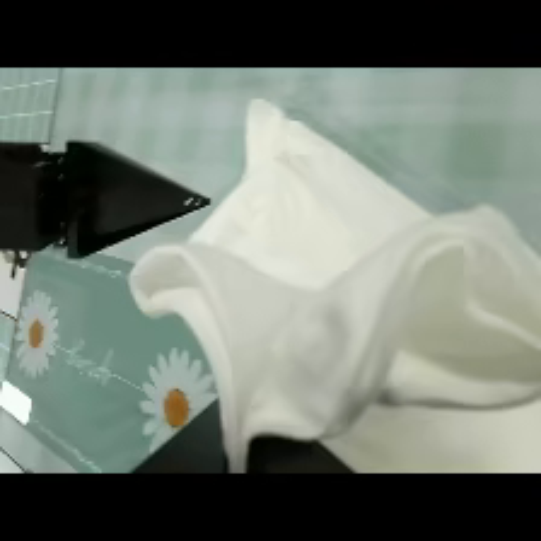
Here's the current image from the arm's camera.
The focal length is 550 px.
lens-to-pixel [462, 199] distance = 37 centimetres
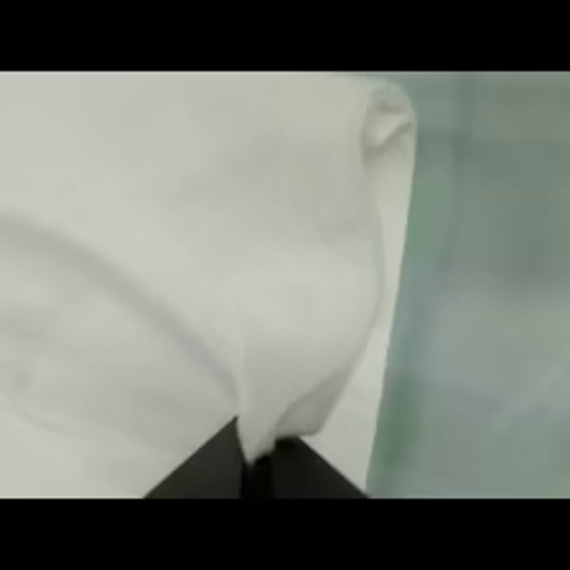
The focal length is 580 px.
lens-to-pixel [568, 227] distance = 15 centimetres
